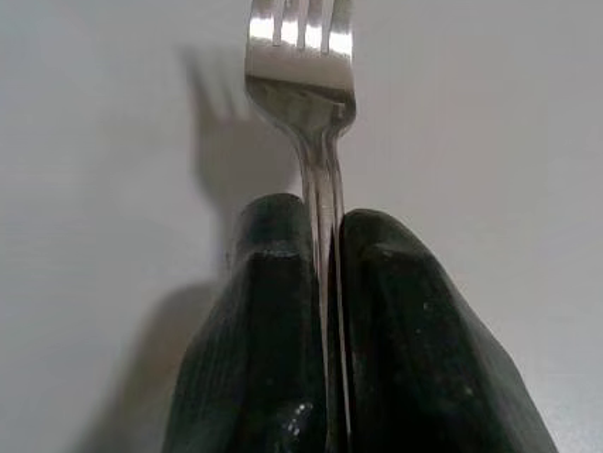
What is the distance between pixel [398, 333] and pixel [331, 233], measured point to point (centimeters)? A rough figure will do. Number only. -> 3
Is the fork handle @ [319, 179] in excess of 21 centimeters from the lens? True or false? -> False.
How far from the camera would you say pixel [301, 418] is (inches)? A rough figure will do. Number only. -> 2
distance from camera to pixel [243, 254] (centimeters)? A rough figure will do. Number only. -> 8
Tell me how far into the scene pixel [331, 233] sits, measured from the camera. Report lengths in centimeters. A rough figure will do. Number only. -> 10
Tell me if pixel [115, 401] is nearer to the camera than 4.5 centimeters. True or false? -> False.
